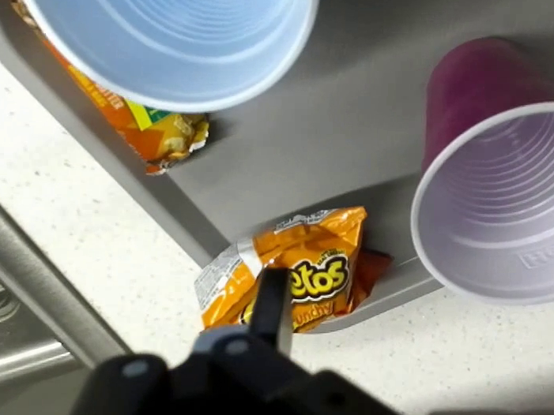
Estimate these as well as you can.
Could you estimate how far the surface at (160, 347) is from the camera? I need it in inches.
17.1 inches
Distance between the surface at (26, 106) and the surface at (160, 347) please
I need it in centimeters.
19.3 centimeters
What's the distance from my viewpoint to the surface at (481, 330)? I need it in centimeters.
38.8 centimeters
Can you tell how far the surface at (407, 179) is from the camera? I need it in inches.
13.1 inches
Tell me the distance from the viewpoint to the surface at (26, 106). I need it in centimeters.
34.0 centimeters
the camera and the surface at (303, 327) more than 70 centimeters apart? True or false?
False
